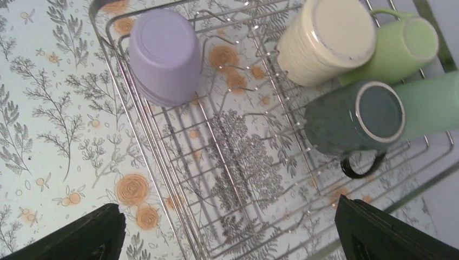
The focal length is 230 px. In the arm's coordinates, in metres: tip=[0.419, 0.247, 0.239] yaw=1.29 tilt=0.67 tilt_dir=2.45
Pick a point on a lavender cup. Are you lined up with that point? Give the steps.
Lavender cup: at (164, 47)
Going straight down, the gripper lands at: (186, 184)
Offset right in the image ≈ -0.033 m
Offset up in the image ≈ 0.117 m
Image right, in the arm's axes = (cos(yaw), sin(yaw)) = (cos(1.29), sin(1.29)) = (0.277, 0.961)
Image up, in the arm's axes = (-sin(yaw), cos(yaw)) = (-0.961, 0.277)
Move = offset right · image right + offset up · image up = -0.033 · (0.277, 0.961) + 0.117 · (-0.961, 0.277) = (-0.122, 0.001) m
Target = tip + move = (0.419, 0.247) + (-0.122, 0.001) = (0.297, 0.248) m
Distance to move = √((-0.122)² + 0.001²) = 0.122 m
Lined up (within 0.02 m)? 0.122 ≥ 0.02, so no
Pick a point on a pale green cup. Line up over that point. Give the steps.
Pale green cup: at (407, 37)
Going straight down, the gripper lands at: (186, 184)
Offset right in the image ≈ 0.237 m
Offset up in the image ≈ 0.169 m
Image right, in the arm's axes = (cos(yaw), sin(yaw)) = (cos(1.29), sin(1.29)) = (0.277, 0.961)
Image up, in the arm's axes = (-sin(yaw), cos(yaw)) = (-0.961, 0.277)
Move = offset right · image right + offset up · image up = 0.237 · (0.277, 0.961) + 0.169 · (-0.961, 0.277) = (-0.097, 0.275) m
Target = tip + move = (0.419, 0.247) + (-0.097, 0.275) = (0.322, 0.522) m
Distance to move = √((-0.097)² + 0.275²) = 0.292 m
Already lined up (within 0.02 m)? 0.292 ≥ 0.02, so no
